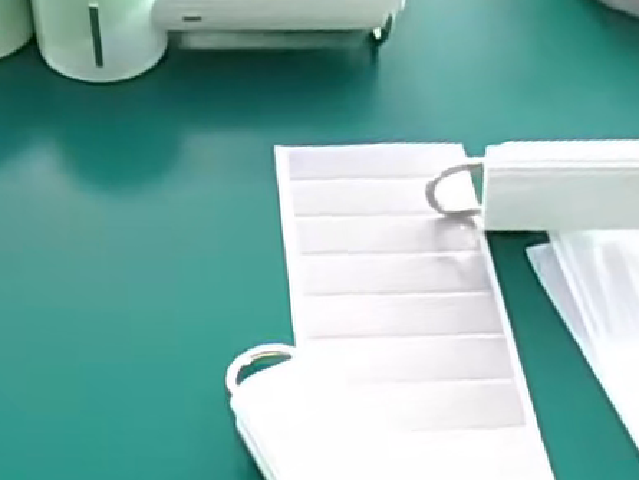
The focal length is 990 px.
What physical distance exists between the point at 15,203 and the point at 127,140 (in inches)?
2.37

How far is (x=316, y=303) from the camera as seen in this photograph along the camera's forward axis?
409mm

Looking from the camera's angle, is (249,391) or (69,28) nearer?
(249,391)

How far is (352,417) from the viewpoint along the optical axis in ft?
1.207

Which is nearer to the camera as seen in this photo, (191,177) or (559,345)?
(559,345)

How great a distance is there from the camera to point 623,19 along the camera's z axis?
0.534 m

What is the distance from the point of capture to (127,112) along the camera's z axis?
474 mm

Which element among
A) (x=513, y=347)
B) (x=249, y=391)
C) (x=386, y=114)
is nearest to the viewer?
(x=249, y=391)

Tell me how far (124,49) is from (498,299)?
0.670 ft

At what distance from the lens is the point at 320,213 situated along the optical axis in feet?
1.435

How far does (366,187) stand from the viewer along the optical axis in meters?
0.447

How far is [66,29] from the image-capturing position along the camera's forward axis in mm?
448

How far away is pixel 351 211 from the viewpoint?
439 mm

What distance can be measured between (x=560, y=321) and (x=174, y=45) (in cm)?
23.1

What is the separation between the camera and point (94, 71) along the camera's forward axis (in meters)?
0.464

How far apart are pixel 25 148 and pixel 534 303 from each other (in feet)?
0.788

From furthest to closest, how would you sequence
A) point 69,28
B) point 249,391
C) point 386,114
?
point 386,114, point 69,28, point 249,391

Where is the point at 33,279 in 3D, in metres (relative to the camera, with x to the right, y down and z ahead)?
(-0.131, 0.018, 0.451)

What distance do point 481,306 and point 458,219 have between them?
0.145 feet

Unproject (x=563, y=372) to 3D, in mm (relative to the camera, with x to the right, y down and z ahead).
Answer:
(97, 53, 398)

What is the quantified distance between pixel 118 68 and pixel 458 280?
0.187 metres

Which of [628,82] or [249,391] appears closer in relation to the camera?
[249,391]

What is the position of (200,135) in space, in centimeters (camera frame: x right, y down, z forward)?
(-5.8, -5.0, 48.0)
